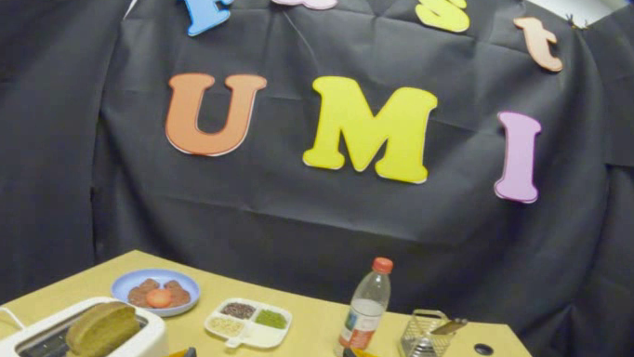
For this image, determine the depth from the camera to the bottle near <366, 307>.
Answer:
17.9in
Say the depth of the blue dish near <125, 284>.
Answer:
21.7in
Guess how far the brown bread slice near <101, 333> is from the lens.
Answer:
7.0in
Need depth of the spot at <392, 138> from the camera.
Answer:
32.7in
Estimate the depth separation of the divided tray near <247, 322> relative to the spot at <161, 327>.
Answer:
10.7in
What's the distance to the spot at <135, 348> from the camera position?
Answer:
7.8in
